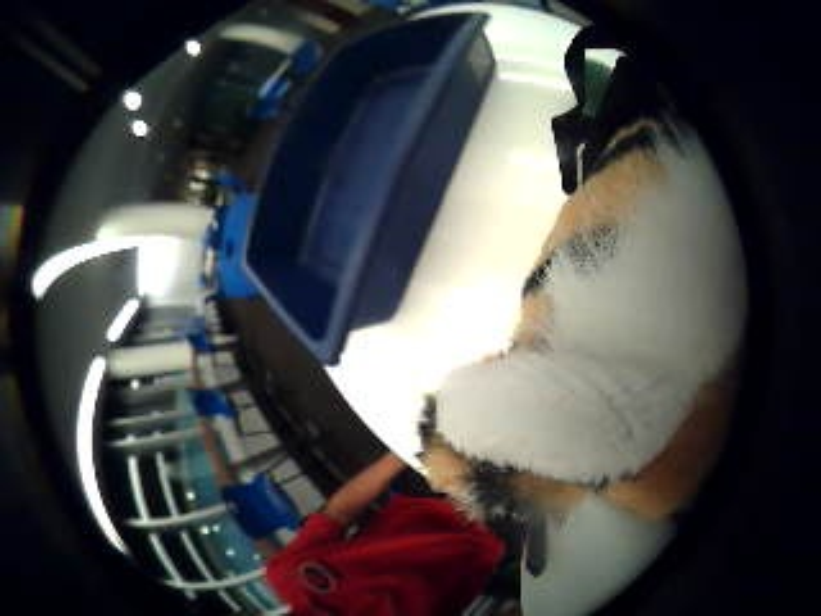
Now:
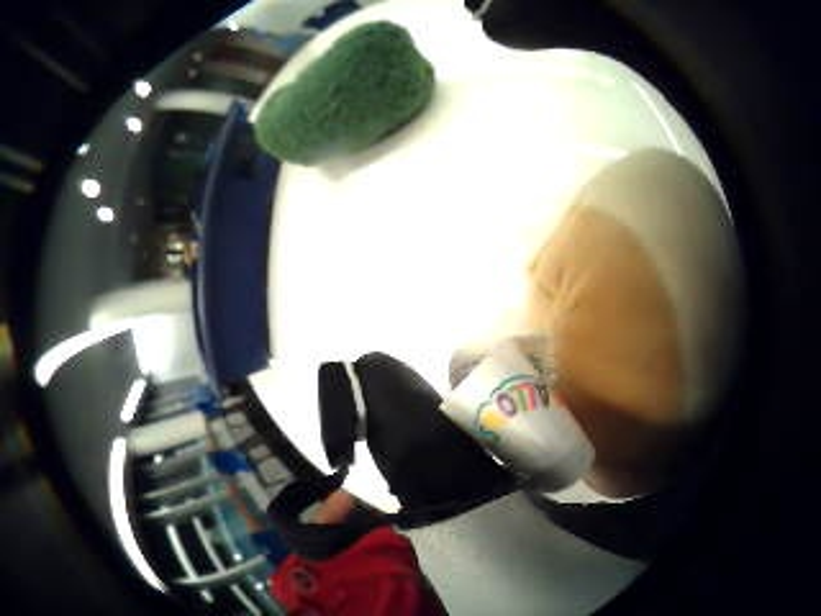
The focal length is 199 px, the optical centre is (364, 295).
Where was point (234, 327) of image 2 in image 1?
[397, 254]
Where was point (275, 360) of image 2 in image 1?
[411, 319]
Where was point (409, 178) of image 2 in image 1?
out of view
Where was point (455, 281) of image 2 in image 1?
out of view
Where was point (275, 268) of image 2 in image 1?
[469, 196]
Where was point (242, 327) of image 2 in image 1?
[402, 258]
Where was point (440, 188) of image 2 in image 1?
out of view
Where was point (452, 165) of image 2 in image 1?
out of view
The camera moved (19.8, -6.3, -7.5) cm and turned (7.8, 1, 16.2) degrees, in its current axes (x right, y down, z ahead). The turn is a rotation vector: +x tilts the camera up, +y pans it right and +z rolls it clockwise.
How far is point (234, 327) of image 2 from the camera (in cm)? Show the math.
In image 1: (397, 254)
Lens distortion: too large to triangulate
Depth by eye ≈ 24.4 cm
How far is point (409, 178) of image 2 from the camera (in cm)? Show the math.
In image 1: out of view, so can't triangulate
Depth by eye ≈ 13.0 cm
